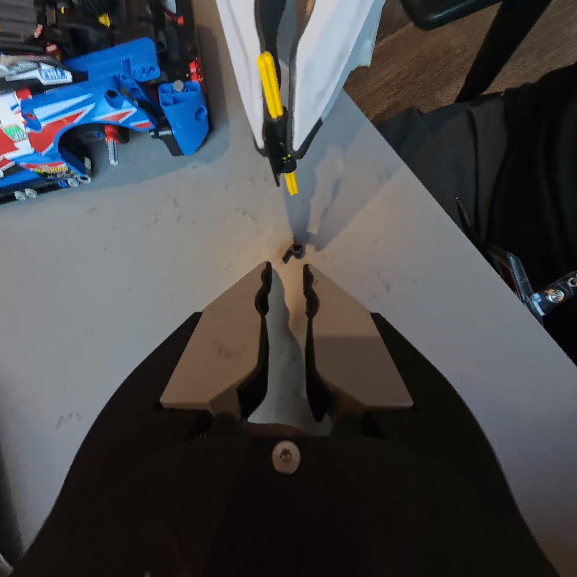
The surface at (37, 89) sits thirteen centimetres from the camera.
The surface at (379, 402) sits six centimetres from the camera.
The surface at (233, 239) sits seventeen centimetres from the camera.
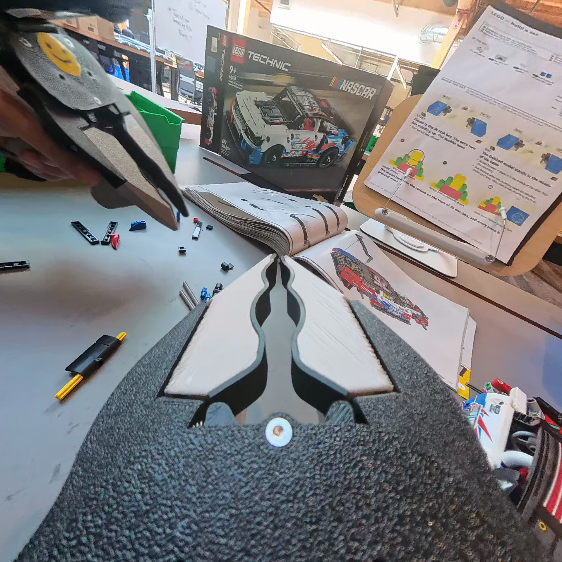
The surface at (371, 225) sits fifty-eight centimetres from the camera.
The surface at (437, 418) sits six centimetres from the camera.
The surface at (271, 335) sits twenty-four centimetres from the camera.
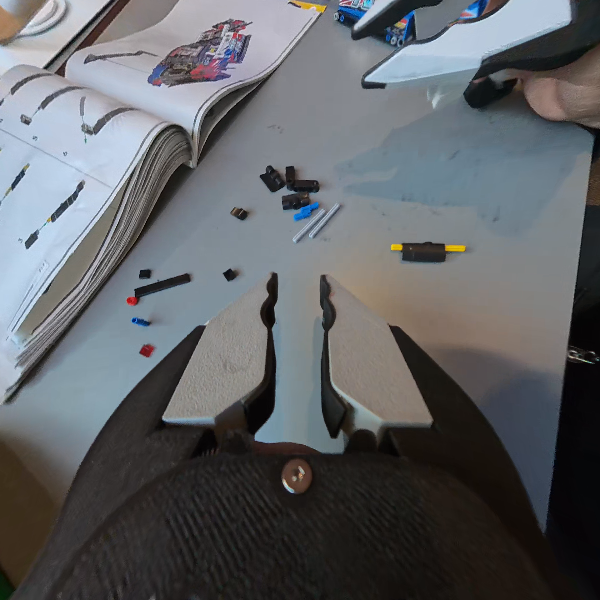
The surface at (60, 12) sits thirty-five centimetres from the camera.
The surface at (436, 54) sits fourteen centimetres from the camera.
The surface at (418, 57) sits fifteen centimetres from the camera.
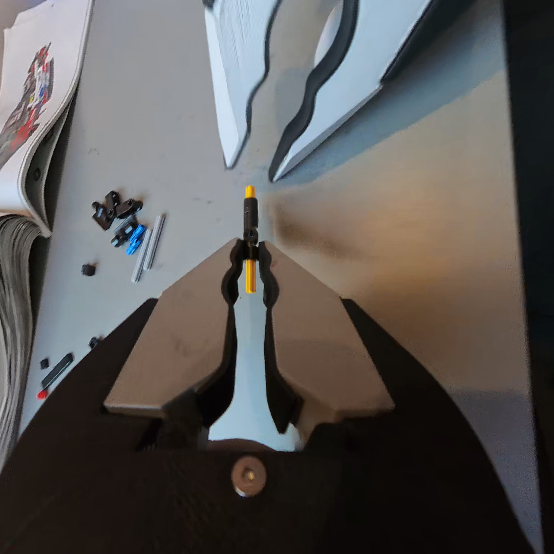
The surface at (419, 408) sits seven centimetres from the camera.
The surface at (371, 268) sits fourteen centimetres from the camera.
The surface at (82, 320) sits twenty-three centimetres from the camera.
